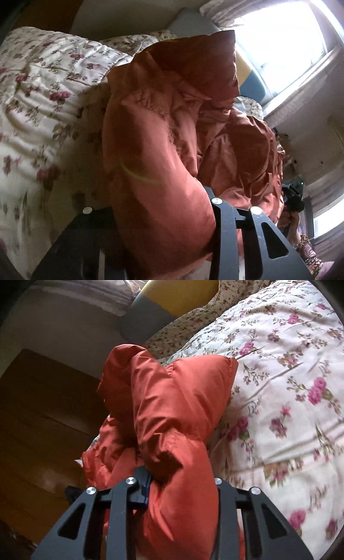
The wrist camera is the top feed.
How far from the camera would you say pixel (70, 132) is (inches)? 4.5 in.
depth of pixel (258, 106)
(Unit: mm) 1101 mm.
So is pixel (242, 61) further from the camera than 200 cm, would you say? No.
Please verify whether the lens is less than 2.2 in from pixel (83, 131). No.
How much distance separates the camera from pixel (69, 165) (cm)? 10.0 cm.
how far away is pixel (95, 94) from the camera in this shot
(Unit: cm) 15.9 cm.
